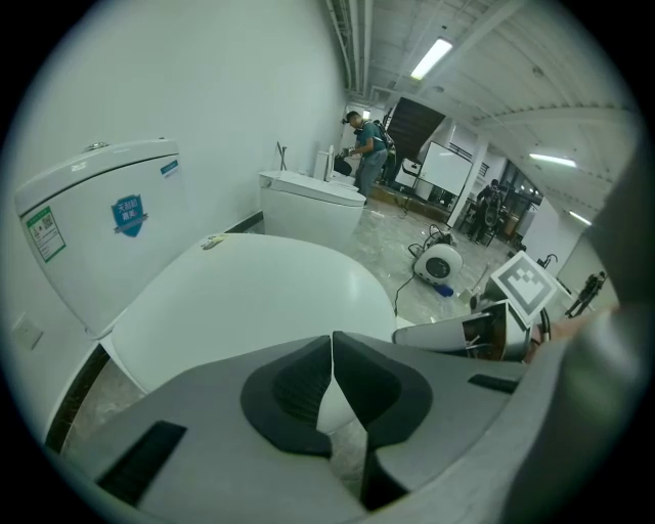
Weighing the point at [344, 181] against the point at [314, 190] for camera distance, the nearer is the point at [314, 190].
Seen from the camera, the point at [247, 188] lies at a depth of 41.0 inches.
The depth of the point at [218, 132] is 23.1 inches.
Between the point at [267, 168] and the point at [441, 258], the nearer to the camera turns out to be the point at [441, 258].
